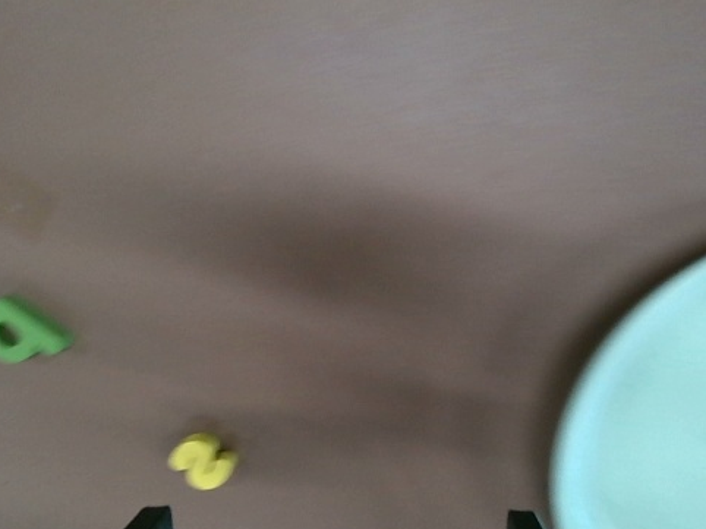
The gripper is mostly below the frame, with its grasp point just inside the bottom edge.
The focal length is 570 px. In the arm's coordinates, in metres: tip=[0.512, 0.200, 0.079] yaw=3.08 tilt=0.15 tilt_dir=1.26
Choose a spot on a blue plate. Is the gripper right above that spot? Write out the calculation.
Blue plate: at (664, 515)
Going straight down, the gripper lands at: (363, 406)
Error right in the image ≈ 0.133 m
Error up in the image ≈ -0.050 m
Image right, in the arm's axes = (cos(yaw), sin(yaw)) = (cos(3.08), sin(3.08)) = (-0.998, 0.062)
Image up, in the arm's axes = (-sin(yaw), cos(yaw)) = (-0.062, -0.998)
Move = error right × image right + error up × image up = 0.133 × (-0.998, 0.062) + (-0.050) × (-0.062, -0.998) = (-0.130, 0.058) m
New position = tip + move = (0.512, 0.200) + (-0.130, 0.058) = (0.382, 0.258) m
Distance to move = √((-0.130)² + 0.058²) = 0.142 m
Lined up (within 0.02 m)? 0.142 ≥ 0.02, so no
